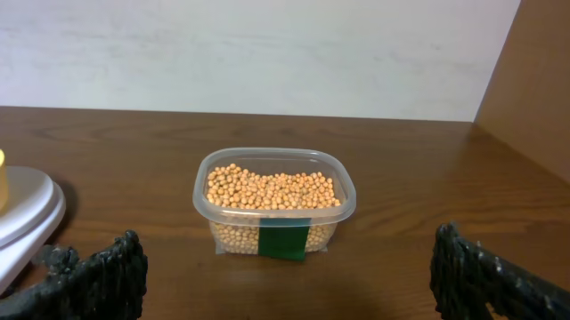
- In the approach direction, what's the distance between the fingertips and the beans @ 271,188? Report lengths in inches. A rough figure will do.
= 7
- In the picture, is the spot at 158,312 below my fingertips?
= yes
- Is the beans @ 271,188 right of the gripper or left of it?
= left
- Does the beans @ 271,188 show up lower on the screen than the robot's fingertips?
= no
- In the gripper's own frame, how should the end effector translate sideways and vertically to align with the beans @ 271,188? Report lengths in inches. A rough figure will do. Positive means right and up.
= -1, -3
